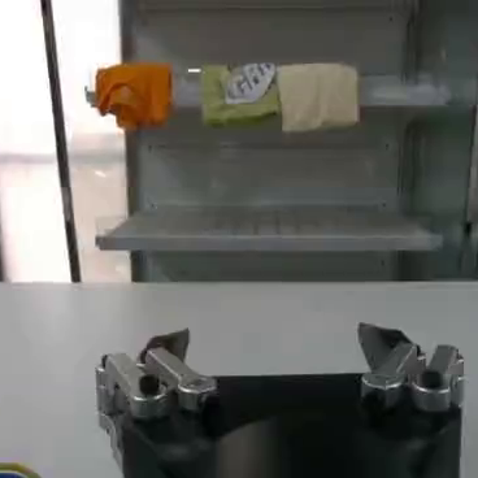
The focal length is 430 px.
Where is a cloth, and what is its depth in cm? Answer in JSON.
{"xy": [317, 85], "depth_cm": 102.3}
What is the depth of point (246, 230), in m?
1.17
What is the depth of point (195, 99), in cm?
105.0
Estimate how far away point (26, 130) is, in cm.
166.1
